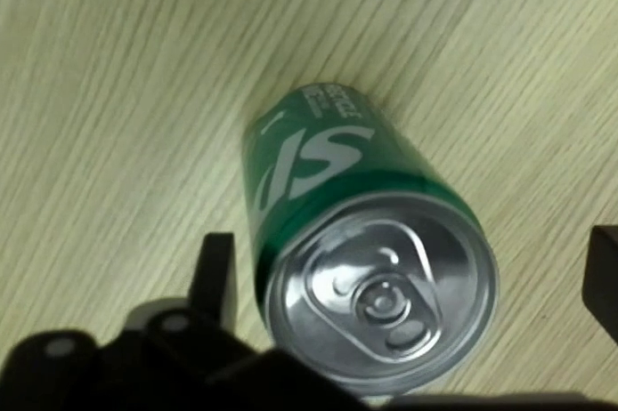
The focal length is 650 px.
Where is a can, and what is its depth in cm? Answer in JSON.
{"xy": [376, 263], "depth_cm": 14.4}
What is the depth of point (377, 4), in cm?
22.6
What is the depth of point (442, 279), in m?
0.146
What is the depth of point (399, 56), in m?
0.233
